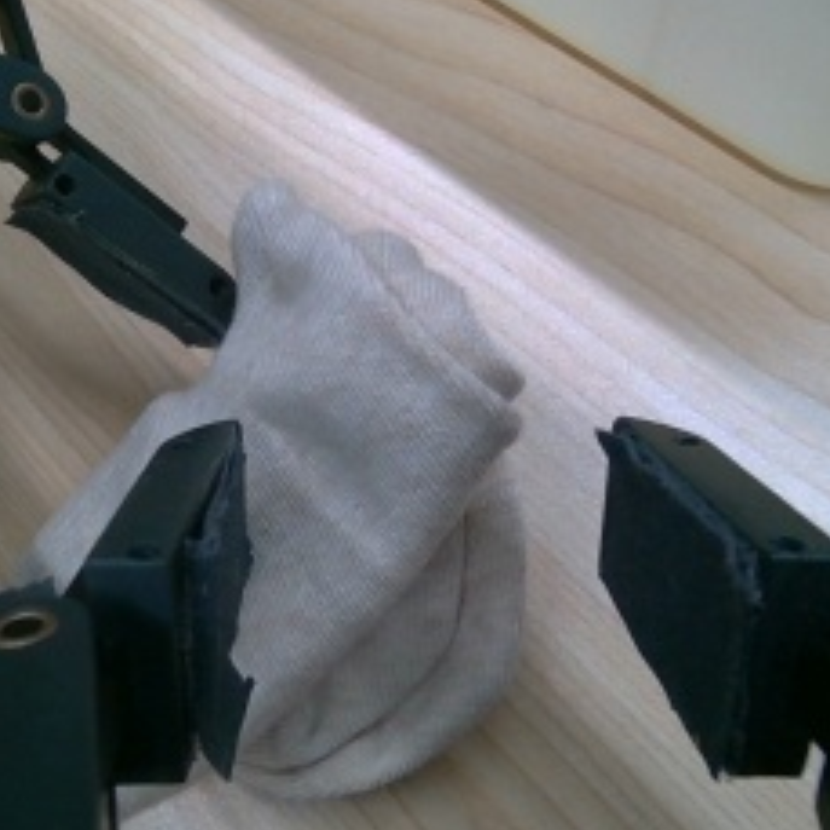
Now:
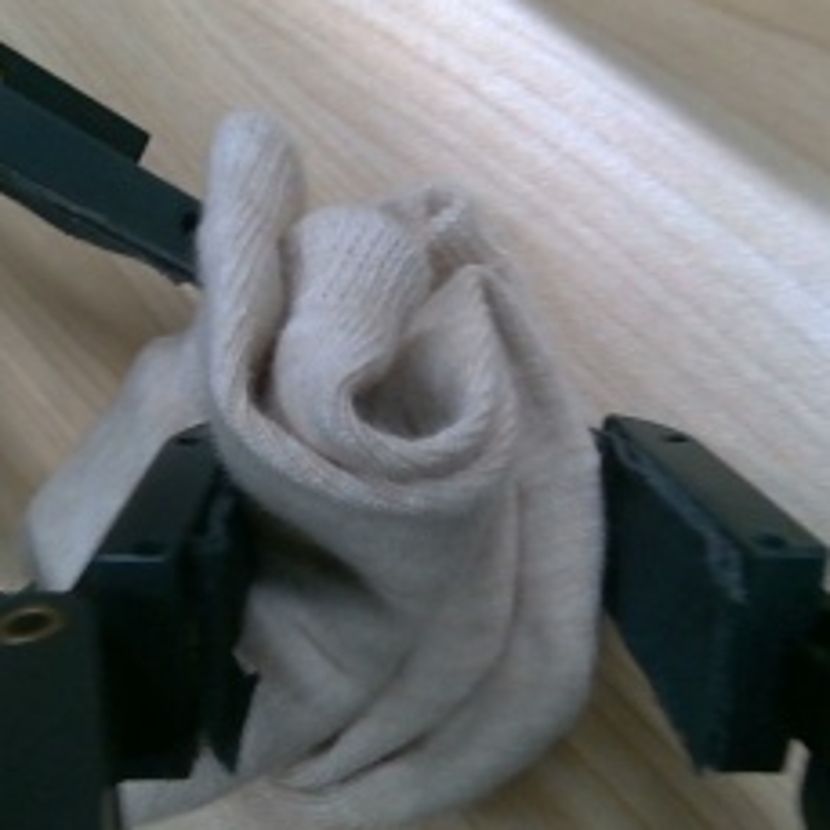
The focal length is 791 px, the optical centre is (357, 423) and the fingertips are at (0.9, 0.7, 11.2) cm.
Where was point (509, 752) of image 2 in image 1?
[454, 722]
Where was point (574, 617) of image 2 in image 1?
[507, 607]
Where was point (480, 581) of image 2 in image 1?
[435, 586]
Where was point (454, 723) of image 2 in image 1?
[409, 703]
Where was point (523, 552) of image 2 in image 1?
[467, 561]
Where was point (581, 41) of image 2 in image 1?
[489, 201]
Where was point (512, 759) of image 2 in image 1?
[454, 728]
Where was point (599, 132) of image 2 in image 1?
[503, 264]
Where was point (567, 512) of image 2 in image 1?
[501, 528]
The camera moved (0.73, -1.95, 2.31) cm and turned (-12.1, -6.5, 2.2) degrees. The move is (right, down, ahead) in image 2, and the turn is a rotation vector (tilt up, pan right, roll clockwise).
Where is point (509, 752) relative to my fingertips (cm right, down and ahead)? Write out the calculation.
Same point in image 1: (454, 722)
Lens distortion: small
With the camera's turn undone = (454, 722) rotated by (12.1, 6.5, -2.2) degrees = (547, 541)
Disparity in y = 541 - 752 = -211 px
Pixels from centre = 541 - 423 = 118 px
Depth = (focal length * move down - pixels from centre * move ahead) / disparity = (791 * (-1.95) - 118 * 2.31) / (-211) = (-1542.45 - 272.58) / (-211) = -1815.03 / (-211) = 8.6 cm
Right of the camera = (x - centre x) * depth / focal length = (509 - 357) * 8.6 / 791 = 1.7 cm
Down from the camera = (y - centre y) * depth / focal length = (752 - 423) * 8.6 / 791 = 3.6 cm
From the fingertips = (right, down, depth) - fingertips = (1.7, 3.6, 8.6) - (0.9, 0.7, 11.2) = (0.8, 2.9, -2.6) cm
Would the fingertips close on that exact spot? no
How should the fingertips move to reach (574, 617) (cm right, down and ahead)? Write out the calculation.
Same point in image 1: (507, 607)
Lens distortion: small
With the camera's turn undone = (507, 607) rotated by (12.1, 6.5, -2.2) degrees = (601, 432)
Disparity in y = 432 - 617 = -185 px
Pixels from centre = 432 - 423 = 9 px
Depth = (focal length * move down - pixels from centre * move ahead) / disparity = (791 * (-1.95) - 9 * 2.31) / (-185) = (-1542.45 - 20.79) / (-185) = -1563.24 / (-185) = 8.4 cm
Right of the camera = (x - centre x) * depth / focal length = (574 - 357) * 8.4 / 791 = 2.3 cm
Down from the camera = (y - centre y) * depth / focal length = (617 - 423) * 8.4 / 791 = 2.1 cm
From the fingertips = (right, down, depth) - fingertips = (2.3, 2.1, 8.4) - (0.9, 0.7, 11.2) = (1.4, 1.4, -2.8) cm
Would the fingertips close on that exact spot? maybe
